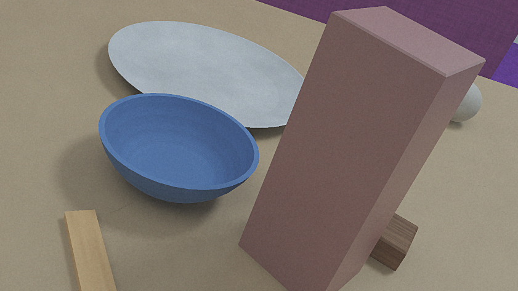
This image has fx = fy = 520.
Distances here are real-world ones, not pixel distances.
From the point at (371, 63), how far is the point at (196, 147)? 0.15 m
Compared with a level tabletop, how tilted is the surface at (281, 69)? 22°
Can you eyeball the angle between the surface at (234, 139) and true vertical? 28°
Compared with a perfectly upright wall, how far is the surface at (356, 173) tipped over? 0°
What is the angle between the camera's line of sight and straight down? 58°
